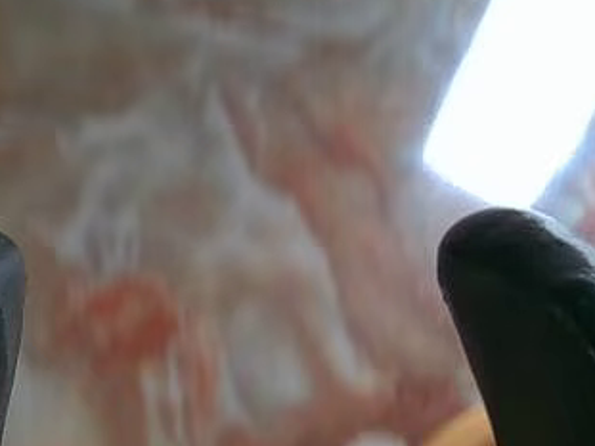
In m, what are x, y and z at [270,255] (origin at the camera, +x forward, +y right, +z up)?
(0.310, -0.011, -0.013)

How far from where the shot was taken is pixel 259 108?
0.350 m

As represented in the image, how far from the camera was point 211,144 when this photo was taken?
33.5 cm

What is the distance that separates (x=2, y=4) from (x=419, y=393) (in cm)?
26.0

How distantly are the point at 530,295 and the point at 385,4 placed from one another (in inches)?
13.34

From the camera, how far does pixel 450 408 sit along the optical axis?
0.290 m

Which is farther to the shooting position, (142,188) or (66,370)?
(142,188)

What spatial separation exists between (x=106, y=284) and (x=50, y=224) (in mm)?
35

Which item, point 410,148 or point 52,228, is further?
point 410,148

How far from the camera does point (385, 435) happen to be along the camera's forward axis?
0.919 feet

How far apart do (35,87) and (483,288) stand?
286 millimetres

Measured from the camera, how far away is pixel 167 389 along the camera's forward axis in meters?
0.272

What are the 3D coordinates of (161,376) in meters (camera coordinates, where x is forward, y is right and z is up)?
(0.274, -0.049, -0.055)

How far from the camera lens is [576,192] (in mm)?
354

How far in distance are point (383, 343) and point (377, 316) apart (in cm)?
1.1

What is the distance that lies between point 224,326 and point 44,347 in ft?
0.218

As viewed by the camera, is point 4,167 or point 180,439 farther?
point 4,167

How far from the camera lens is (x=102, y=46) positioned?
0.356m

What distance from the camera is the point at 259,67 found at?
36.4 centimetres

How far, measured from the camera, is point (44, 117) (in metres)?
0.328

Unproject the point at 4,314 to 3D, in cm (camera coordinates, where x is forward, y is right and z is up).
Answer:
(8.8, -3.4, -1.1)
